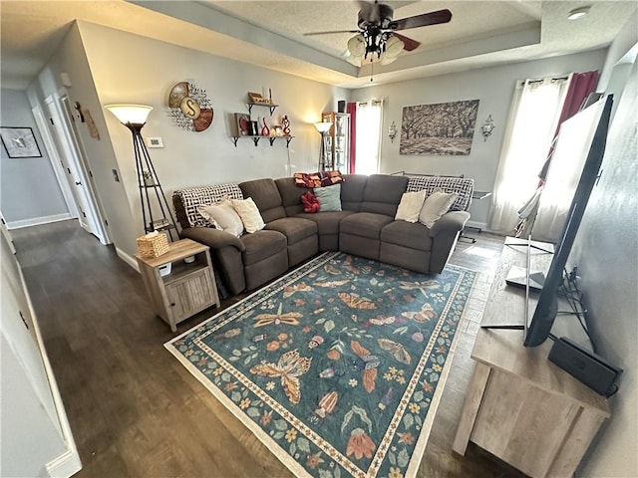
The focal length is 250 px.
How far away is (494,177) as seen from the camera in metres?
3.95

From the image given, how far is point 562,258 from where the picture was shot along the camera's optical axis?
37.4 inches

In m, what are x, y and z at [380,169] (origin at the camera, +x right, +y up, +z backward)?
(1.23, 1.39, -5.13)

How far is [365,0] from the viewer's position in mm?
1763

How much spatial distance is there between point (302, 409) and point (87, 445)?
43.0 inches

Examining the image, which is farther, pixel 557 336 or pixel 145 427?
pixel 145 427

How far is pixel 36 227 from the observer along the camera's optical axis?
16.5 feet

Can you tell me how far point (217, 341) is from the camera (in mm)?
1951

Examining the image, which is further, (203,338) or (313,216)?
(313,216)

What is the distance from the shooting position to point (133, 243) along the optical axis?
300 cm

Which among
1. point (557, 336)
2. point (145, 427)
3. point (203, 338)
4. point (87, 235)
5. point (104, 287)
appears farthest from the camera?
point (87, 235)

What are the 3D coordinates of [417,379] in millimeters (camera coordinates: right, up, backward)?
(617, -886, -1601)

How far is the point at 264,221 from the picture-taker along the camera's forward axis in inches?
130

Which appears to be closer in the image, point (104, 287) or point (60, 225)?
point (104, 287)

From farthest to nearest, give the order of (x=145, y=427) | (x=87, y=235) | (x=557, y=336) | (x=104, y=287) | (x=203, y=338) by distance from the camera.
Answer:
(x=87, y=235), (x=104, y=287), (x=203, y=338), (x=145, y=427), (x=557, y=336)

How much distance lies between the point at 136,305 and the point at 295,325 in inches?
62.4

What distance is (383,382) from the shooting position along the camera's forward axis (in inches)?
62.3

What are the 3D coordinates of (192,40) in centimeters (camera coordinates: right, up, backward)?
(-130, 204, -262)

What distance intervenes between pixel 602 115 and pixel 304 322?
2007 millimetres

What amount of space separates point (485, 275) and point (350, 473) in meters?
2.47

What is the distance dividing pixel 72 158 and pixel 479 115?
615cm

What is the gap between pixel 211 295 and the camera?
7.54 ft

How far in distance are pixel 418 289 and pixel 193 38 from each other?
11.1ft
